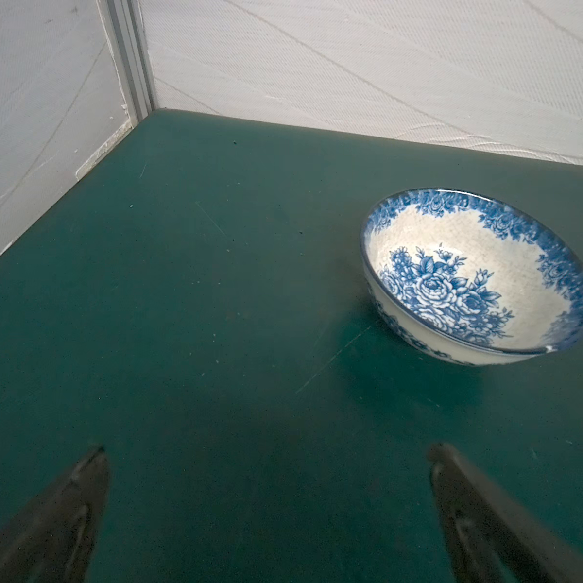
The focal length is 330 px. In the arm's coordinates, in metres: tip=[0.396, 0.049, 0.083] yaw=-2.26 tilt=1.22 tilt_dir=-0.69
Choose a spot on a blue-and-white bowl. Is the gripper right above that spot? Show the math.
Blue-and-white bowl: at (483, 290)
Where the gripper would land: (263, 520)
Error right in the image ~ 0.148 m
Error up in the image ~ 0.116 m
Image right, in the arm's axes = (cos(yaw), sin(yaw)) = (cos(-2.26), sin(-2.26)) = (-0.636, -0.772)
Image up, in the arm's axes = (-sin(yaw), cos(yaw)) = (0.772, -0.636)
Move = error right * image right + error up * image up = 0.148 * (-0.636, -0.772) + 0.116 * (0.772, -0.636) = (-0.005, -0.188) m
Goal = tip + move = (0.396, 0.049) + (-0.005, -0.188) = (0.391, -0.139) m
Distance to move = sqrt((-0.005)**2 + (-0.188)**2) = 0.188 m
Lined up (within 0.02 m)? 0.188 >= 0.02, so no
